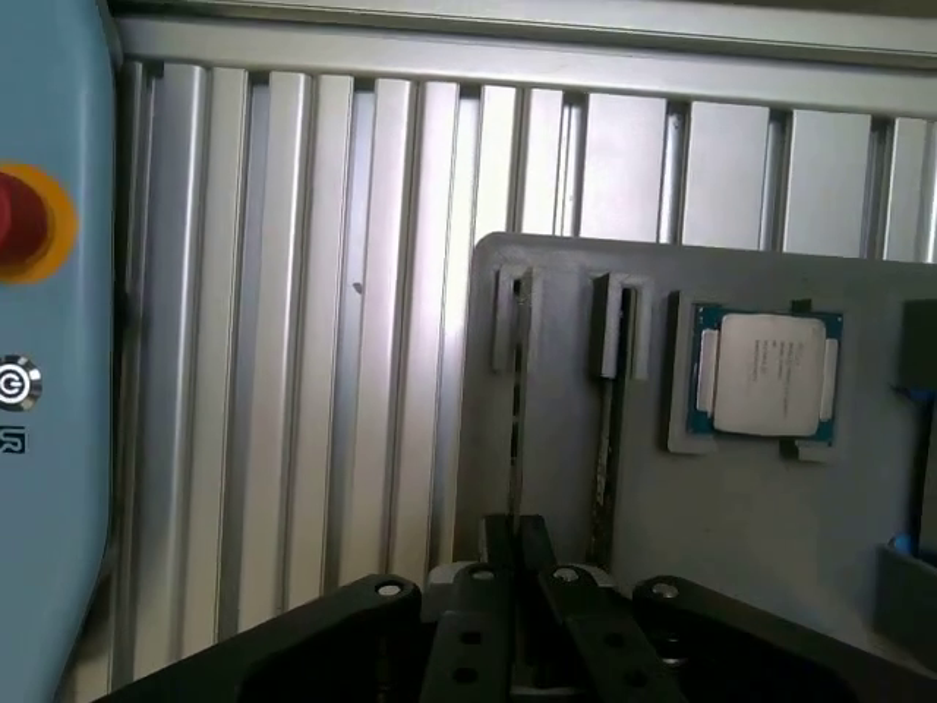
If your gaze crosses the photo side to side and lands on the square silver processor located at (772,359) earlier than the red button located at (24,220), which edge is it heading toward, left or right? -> Left.
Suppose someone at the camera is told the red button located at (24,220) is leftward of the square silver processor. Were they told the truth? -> Yes.
